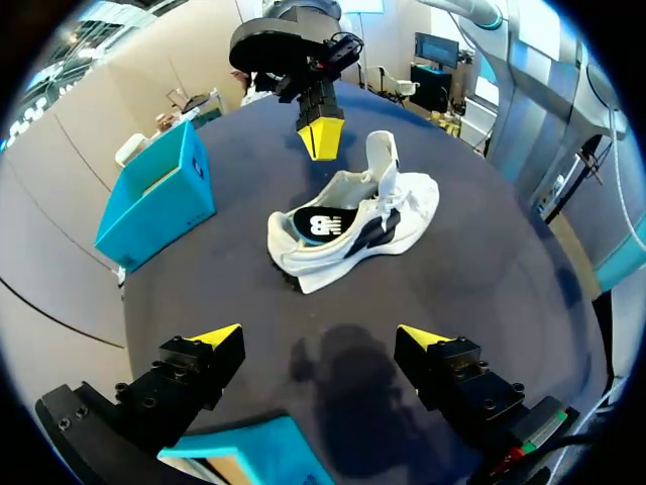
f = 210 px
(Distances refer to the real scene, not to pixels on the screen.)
Euclidean the point at (288, 372)–the point at (498, 298) ... 34.0 cm
the point at (500, 275) / the point at (219, 141) distance ... 84.6 cm
the point at (448, 254) depth (from camera) ... 30.2 cm
range to the point at (498, 298) ... 24.7 cm
the point at (288, 372) observed depth ... 25.4 cm
camera-to-point at (500, 275) distance ... 26.4 cm
the point at (219, 141) range from camera ... 61.3 cm
nearer the camera, the point at (196, 205) or the point at (496, 329) ... The point at (496, 329)
